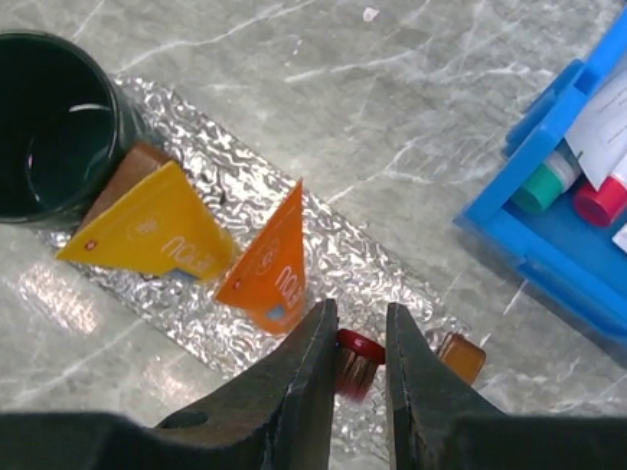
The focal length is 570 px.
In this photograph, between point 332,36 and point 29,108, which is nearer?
point 29,108

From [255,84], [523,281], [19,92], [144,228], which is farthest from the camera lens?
[255,84]

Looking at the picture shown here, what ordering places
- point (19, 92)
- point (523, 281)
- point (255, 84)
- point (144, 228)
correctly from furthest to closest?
point (255, 84)
point (523, 281)
point (19, 92)
point (144, 228)

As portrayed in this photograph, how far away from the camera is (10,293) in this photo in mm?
351

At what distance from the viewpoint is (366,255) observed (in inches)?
13.45

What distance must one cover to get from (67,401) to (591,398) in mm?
311

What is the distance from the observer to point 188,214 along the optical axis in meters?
0.214

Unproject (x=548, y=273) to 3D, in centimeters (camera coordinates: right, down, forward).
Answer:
(12.3, 2.0, 28.5)

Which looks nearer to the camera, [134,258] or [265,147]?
[134,258]

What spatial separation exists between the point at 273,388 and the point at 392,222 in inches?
10.36

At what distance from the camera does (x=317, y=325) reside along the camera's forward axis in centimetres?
12.3

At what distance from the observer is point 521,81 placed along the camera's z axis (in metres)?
0.350

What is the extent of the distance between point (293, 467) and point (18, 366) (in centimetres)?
32.3

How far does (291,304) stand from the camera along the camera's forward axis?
23.8cm

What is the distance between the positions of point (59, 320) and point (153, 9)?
19.7 cm

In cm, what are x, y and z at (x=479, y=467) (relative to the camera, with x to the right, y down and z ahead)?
(0.9, 1.3, 3.1)

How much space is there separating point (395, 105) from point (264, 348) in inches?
6.62

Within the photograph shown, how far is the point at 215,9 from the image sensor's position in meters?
0.365

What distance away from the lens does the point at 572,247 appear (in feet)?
1.091

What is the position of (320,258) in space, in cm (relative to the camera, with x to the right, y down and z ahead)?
(0.5, 1.4, 34.2)

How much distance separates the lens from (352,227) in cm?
34.4

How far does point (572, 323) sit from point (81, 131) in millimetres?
314

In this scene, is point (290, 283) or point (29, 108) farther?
point (29, 108)
